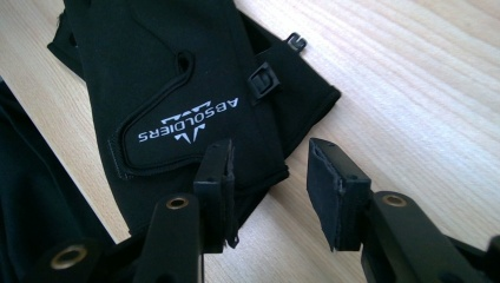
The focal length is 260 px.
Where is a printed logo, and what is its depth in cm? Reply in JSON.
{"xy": [183, 126], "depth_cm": 12.0}
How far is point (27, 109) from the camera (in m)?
0.185
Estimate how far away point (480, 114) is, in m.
0.124
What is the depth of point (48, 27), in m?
0.196
